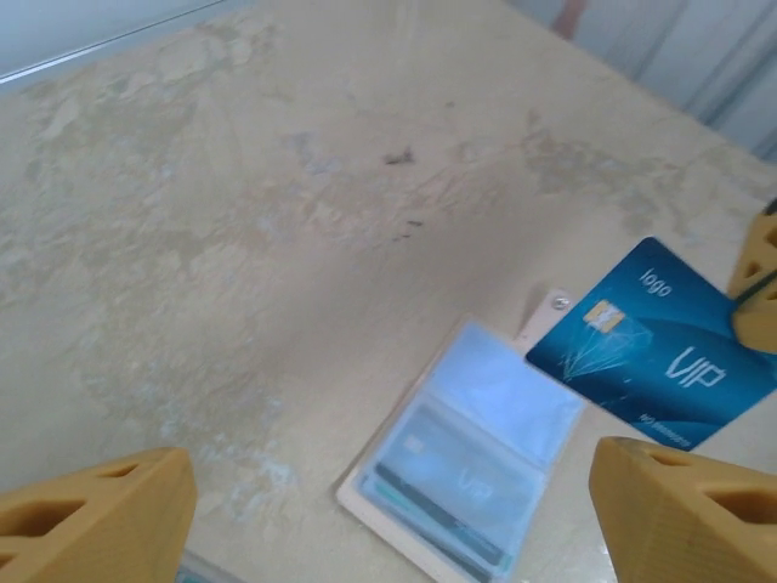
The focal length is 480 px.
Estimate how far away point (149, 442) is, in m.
0.280
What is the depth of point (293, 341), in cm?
32.6
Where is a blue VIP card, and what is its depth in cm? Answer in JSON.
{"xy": [646, 346], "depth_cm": 15.3}
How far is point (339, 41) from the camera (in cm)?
50.9
